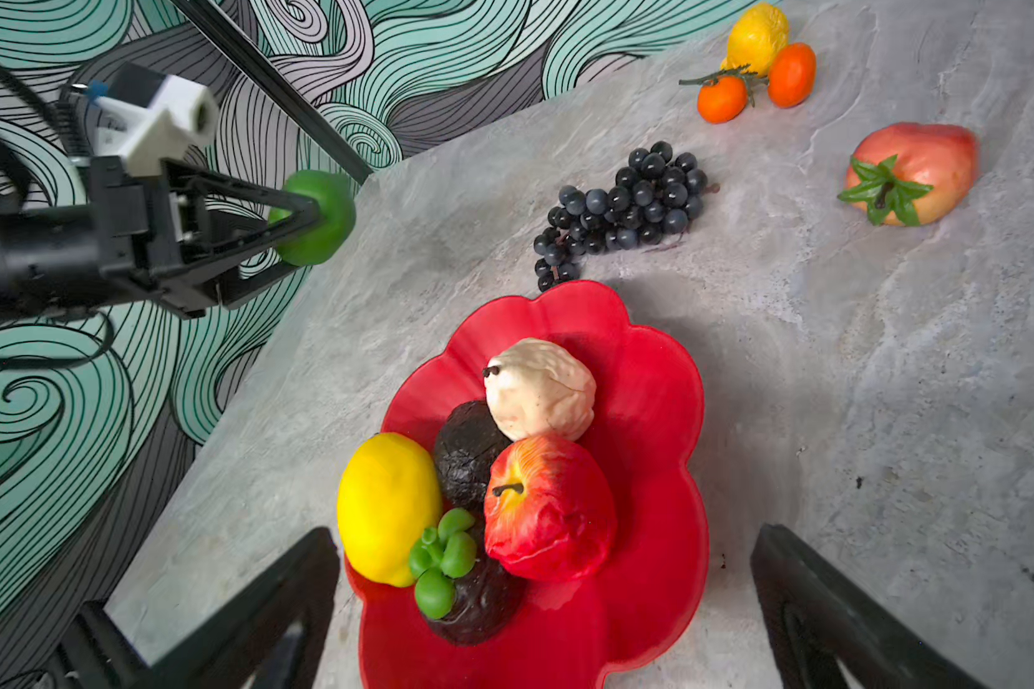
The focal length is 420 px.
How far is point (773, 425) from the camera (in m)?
0.24
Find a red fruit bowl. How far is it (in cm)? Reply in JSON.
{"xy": [591, 628], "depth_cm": 20.9}
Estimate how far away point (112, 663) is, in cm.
42.8
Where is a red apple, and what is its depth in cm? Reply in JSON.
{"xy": [550, 503], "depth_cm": 20.6}
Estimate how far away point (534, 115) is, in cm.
60.9
